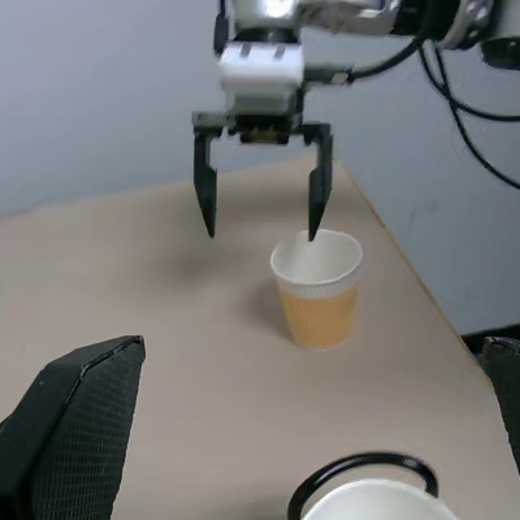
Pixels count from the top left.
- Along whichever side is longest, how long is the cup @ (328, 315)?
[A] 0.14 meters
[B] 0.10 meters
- B
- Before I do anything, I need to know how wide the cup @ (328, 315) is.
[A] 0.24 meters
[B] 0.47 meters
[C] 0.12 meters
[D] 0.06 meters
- D
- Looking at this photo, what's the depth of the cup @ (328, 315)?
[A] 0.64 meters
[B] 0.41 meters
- B
